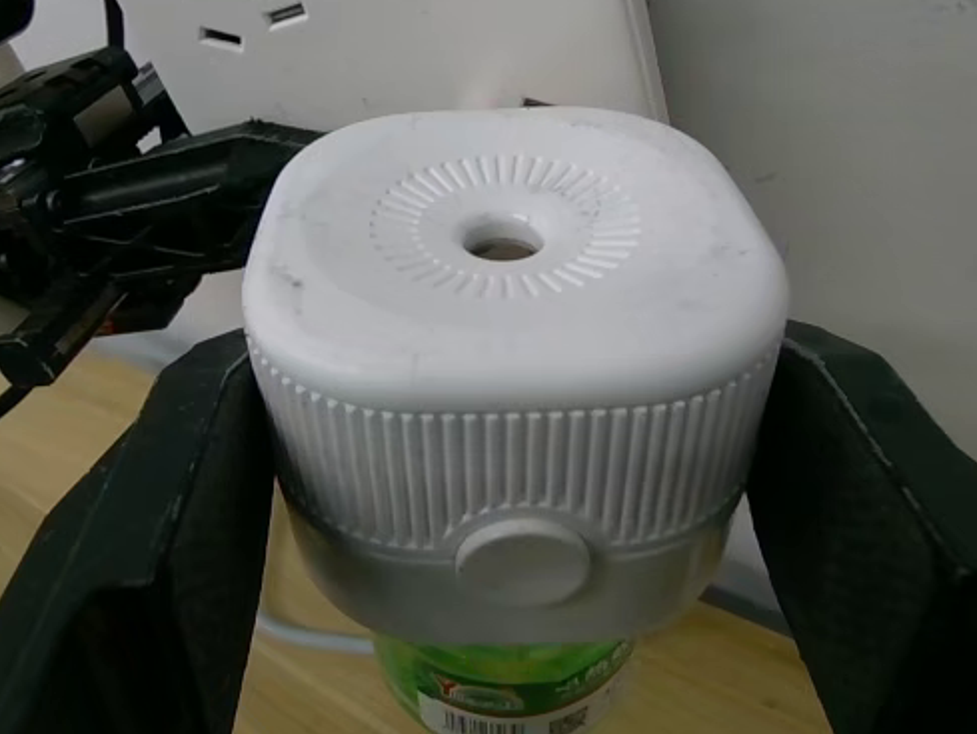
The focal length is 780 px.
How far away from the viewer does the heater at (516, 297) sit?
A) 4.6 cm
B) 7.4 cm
B
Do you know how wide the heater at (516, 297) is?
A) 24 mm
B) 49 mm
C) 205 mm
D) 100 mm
B
